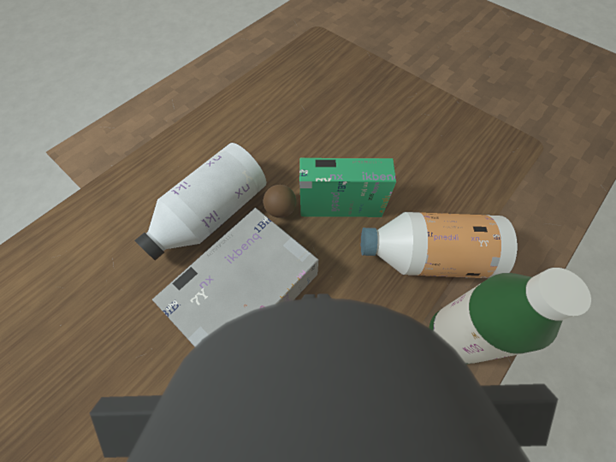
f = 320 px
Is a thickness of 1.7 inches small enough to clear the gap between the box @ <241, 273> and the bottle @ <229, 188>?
Nope.
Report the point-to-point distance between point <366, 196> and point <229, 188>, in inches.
Approx. 6.0 inches.
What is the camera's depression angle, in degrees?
Approx. 63°.
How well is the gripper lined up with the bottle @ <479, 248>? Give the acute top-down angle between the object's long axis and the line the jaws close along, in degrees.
Approx. 4°.
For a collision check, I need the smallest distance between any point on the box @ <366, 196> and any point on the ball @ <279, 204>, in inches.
Approx. 0.2 inches.
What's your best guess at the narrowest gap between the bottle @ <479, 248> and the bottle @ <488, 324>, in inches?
Approx. 1.0 inches.
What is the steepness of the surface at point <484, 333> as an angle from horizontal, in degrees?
Approx. 90°.
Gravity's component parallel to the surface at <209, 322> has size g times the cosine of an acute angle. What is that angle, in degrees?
Approx. 90°.
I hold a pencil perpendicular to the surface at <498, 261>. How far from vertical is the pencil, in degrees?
Approx. 50°.
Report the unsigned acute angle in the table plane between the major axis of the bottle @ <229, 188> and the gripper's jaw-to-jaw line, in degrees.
Approx. 47°.
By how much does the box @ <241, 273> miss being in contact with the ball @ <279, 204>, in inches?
Approx. 0.6 inches.
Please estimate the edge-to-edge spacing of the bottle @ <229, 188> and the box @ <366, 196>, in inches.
Approx. 1.6 inches.
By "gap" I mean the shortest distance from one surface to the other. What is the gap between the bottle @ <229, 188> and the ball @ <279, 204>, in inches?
Approx. 0.3 inches.
